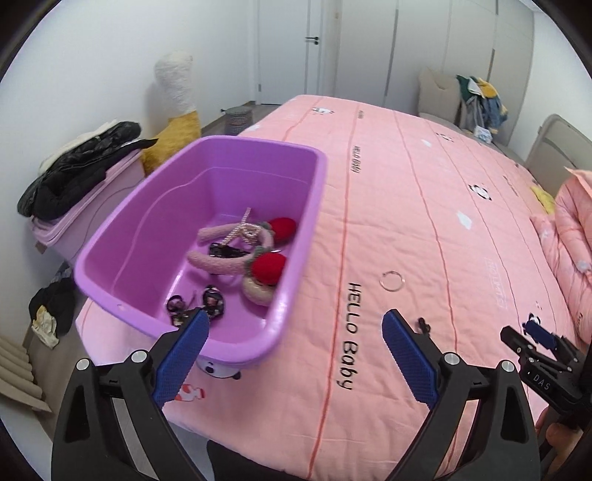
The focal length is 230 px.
1. Distance of the point at (234, 103) relative to the small black bow clip at pixel (424, 326)? No need to be exact. Write numbers in words.
two thousand nine hundred ninety-seven millimetres
2. Please report the distance between the lens and the point at (338, 222). No need to be exact. Write numbers in words.
five hundred nine millimetres
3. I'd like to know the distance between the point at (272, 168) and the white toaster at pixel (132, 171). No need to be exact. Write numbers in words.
can't see any white toaster
